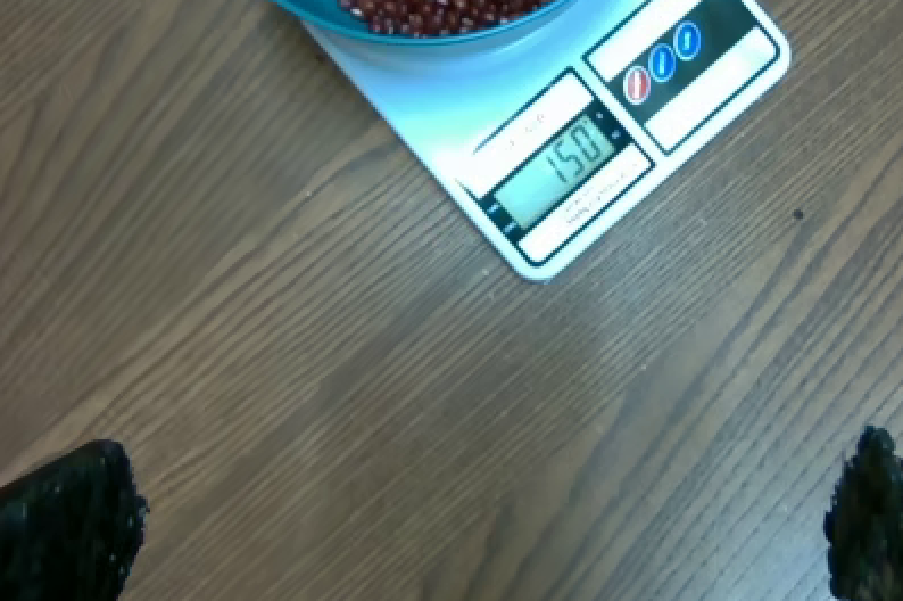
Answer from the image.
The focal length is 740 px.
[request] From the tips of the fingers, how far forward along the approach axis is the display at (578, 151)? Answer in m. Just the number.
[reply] 0.225
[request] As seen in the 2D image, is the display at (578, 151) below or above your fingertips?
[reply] above
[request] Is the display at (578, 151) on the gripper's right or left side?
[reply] right
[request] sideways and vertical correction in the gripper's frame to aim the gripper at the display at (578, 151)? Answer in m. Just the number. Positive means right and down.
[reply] (0.034, 0.039)
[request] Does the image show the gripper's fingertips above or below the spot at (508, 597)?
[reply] above
